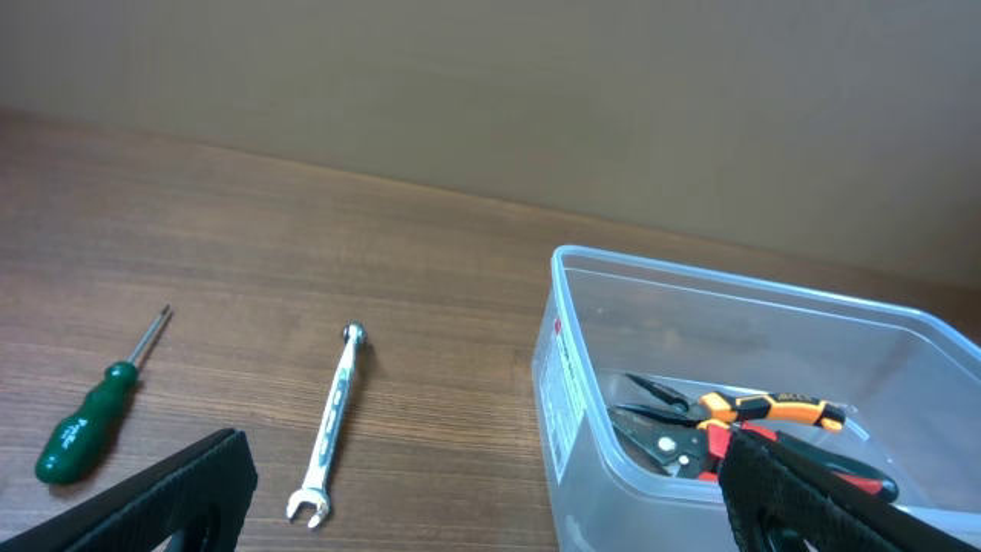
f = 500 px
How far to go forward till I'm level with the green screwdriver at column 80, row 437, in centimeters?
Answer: 11.0 centimeters
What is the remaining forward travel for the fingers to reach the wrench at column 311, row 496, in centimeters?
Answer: 10.3 centimeters
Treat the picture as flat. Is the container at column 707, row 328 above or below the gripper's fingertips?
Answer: Above
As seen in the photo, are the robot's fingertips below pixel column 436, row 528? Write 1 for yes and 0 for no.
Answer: 0
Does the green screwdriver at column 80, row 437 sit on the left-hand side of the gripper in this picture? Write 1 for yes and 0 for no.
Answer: 1
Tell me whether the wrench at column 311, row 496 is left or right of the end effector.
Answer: Left
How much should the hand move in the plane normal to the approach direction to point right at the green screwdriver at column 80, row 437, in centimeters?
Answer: 20.1 centimeters left, then 10.4 centimeters down
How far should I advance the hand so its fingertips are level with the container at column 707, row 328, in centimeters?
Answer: 24.6 centimeters
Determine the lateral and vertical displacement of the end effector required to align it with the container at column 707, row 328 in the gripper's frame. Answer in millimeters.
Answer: 161 millimeters right, then 126 millimeters down
